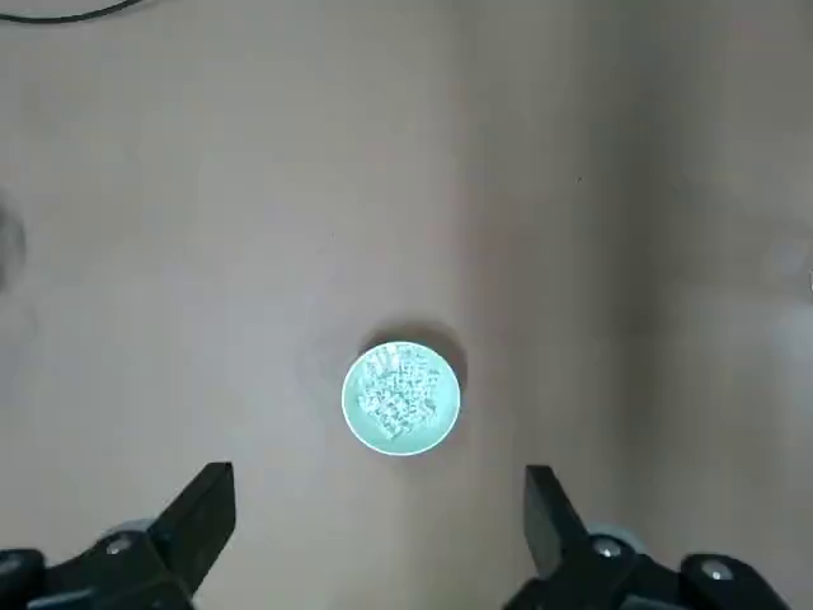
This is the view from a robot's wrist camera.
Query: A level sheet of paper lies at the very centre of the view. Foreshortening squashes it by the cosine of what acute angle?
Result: Around 7 deg.
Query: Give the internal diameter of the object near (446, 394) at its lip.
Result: Around 0.13 m.
